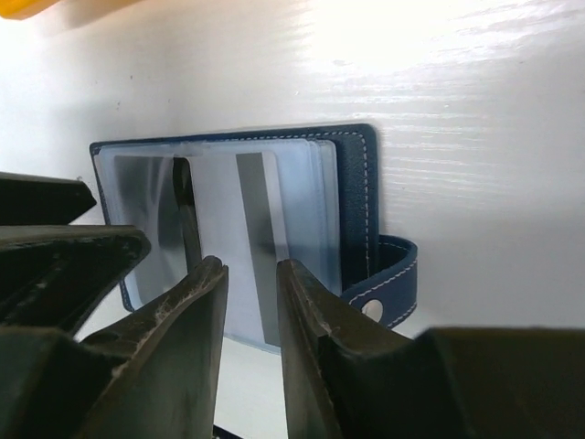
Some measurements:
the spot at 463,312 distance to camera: 0.145 m
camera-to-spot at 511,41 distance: 0.115 m
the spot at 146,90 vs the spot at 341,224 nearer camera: the spot at 341,224
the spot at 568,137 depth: 0.116 m
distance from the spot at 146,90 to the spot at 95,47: 0.040 m
